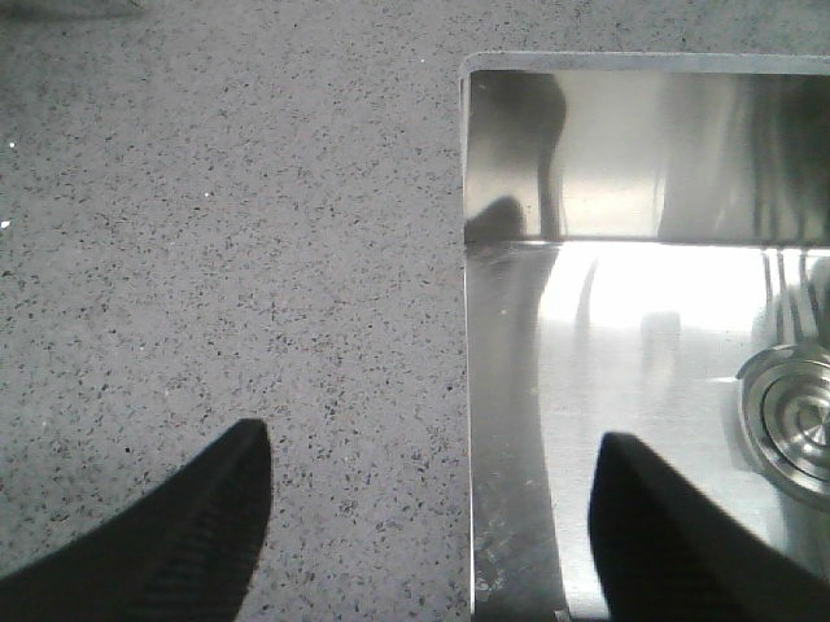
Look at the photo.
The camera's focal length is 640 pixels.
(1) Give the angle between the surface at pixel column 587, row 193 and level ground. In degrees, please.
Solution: 89
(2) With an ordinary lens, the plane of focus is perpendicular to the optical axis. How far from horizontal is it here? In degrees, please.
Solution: 27
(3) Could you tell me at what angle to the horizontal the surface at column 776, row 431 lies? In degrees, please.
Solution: 3
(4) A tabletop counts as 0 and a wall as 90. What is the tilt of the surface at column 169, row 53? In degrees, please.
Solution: 0
